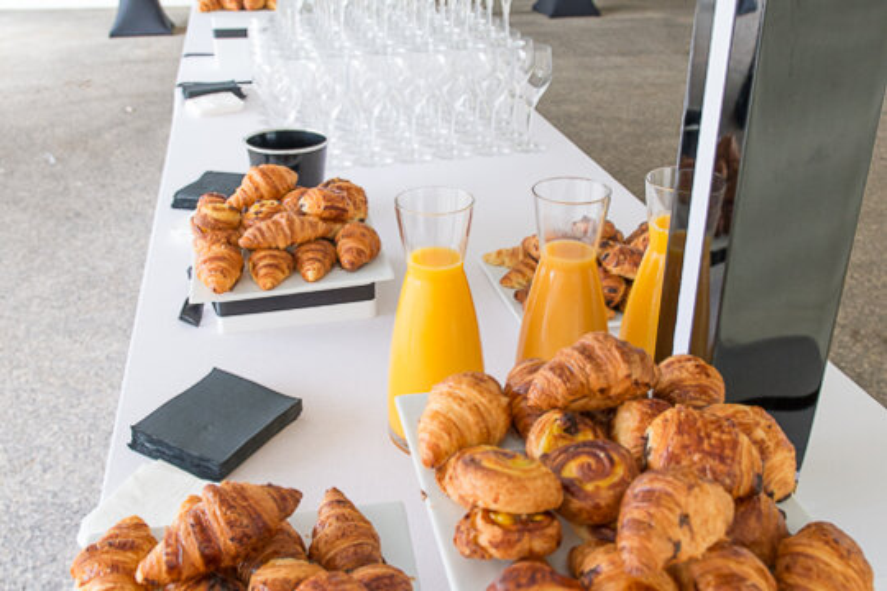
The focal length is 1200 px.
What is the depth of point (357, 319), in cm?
156.6
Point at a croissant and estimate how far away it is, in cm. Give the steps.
Location: (593, 375)
Edge pixels: (529, 389), (652, 363)
Size in pixels = √((652 - 529)² + (389 - 363)²) = 126 px
Actual size ≈ 10.8 cm
Depth = focal length · actual size / size in pixels = 1200 · 10.8 / 126 = 102.9 cm
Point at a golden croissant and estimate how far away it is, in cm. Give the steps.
Location: (217, 531)
Edge pixels: (137, 577), (294, 490)
Size in pixels = √((294 - 137)² + (577 - 490)²) = 179 px
Actual size ≈ 14.3 cm
Depth = focal length · actual size / size in pixels = 1200 · 14.3 / 179 = 95.9 cm
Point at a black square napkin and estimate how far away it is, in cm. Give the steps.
Location: (214, 424)
Edge pixels: (130, 447), (301, 401)
Size in pixels = √((301 - 130)² + (447 - 401)²) = 177 px
Actual size ≈ 19.3 cm
Depth = focal length · actual size / size in pixels = 1200 · 19.3 / 177 = 130.8 cm
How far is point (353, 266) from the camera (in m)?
1.522
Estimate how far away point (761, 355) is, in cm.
116.8
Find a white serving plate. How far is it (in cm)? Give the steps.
Location: (294, 283)
Edge pixels: (188, 296), (393, 271)
Size in pixels = √((393 - 188)² + (296 - 271)²) = 207 px
Actual size ≈ 26.1 cm
Depth = focal length · actual size / size in pixels = 1200 · 26.1 / 207 = 151.3 cm
